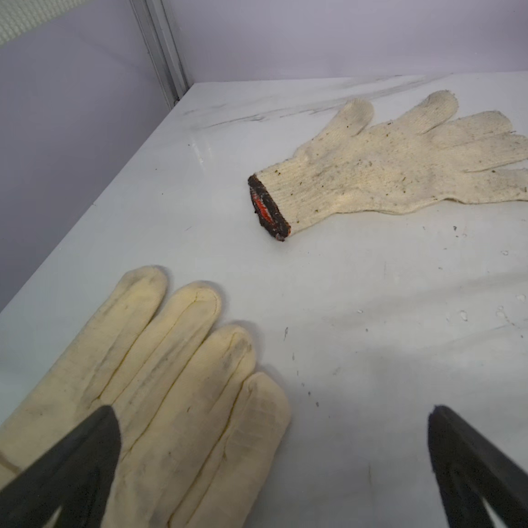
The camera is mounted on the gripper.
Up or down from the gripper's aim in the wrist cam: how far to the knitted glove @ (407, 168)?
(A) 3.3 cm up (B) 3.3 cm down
A
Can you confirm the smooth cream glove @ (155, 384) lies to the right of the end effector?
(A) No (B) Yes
A
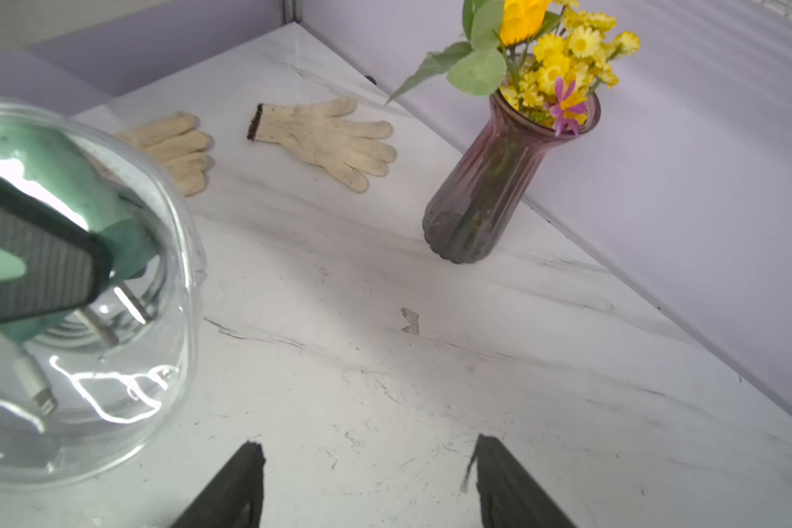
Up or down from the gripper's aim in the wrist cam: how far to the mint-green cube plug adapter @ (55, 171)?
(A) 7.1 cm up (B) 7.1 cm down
A
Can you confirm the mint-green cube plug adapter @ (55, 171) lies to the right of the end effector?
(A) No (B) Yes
A
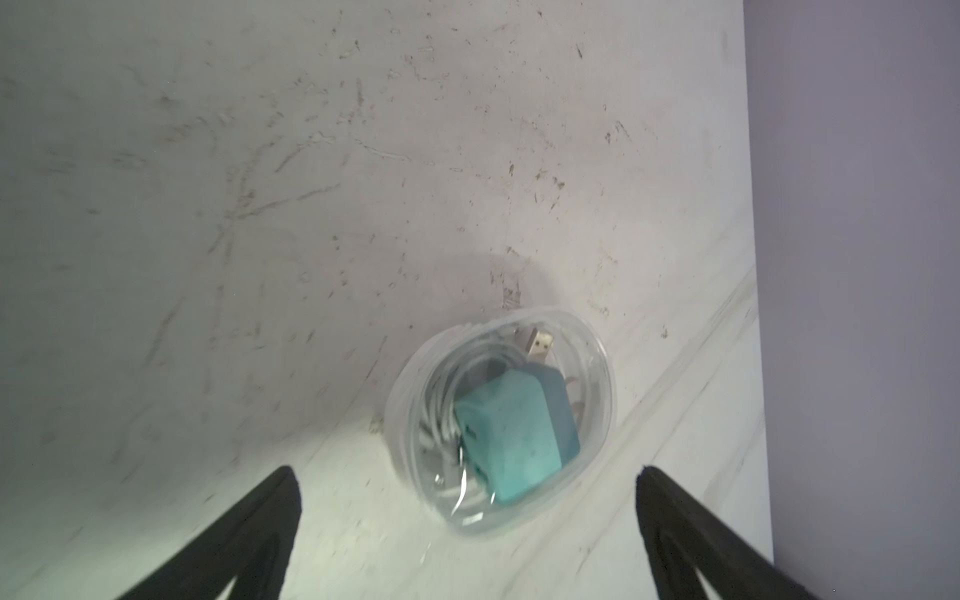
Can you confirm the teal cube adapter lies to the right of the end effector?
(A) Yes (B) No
A
